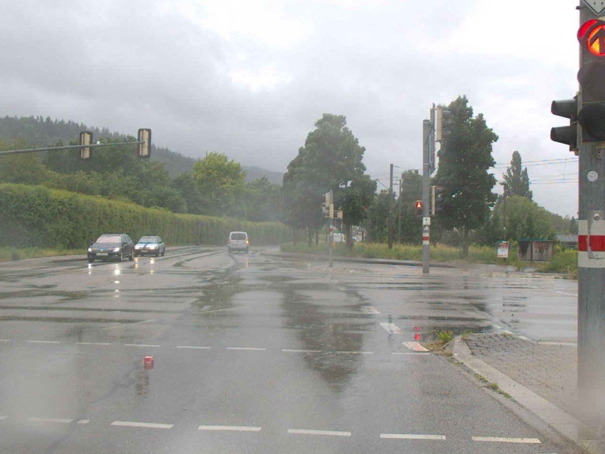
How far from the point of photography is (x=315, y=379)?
7.99 metres

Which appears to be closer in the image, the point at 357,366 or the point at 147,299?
the point at 357,366

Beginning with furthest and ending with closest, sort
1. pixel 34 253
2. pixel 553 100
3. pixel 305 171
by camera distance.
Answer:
pixel 305 171, pixel 34 253, pixel 553 100

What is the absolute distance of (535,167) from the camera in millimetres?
8010

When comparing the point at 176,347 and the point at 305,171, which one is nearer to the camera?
the point at 176,347

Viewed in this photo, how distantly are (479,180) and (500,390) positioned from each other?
128 ft

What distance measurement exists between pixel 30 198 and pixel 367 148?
75.4 ft

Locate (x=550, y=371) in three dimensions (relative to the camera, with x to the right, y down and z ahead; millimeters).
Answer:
(2691, 1499, 8426)

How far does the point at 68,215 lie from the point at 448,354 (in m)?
46.1

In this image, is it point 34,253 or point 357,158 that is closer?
point 34,253

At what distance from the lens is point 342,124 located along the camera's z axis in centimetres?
5523

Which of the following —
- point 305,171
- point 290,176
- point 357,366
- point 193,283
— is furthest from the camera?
point 290,176

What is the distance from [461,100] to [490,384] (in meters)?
39.3

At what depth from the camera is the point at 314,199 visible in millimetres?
53940

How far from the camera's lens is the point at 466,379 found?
8073mm

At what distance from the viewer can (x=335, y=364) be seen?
29.3 ft

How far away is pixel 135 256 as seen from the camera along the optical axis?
44.8 metres

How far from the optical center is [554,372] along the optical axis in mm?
8521

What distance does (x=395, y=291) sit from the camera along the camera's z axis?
65.4ft

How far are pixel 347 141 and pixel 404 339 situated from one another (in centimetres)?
4207

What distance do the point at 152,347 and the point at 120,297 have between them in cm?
759

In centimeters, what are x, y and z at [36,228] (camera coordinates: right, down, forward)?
(-1710, 12, 4910)

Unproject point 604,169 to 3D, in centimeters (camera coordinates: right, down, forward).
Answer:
(1510, -272, 3886)
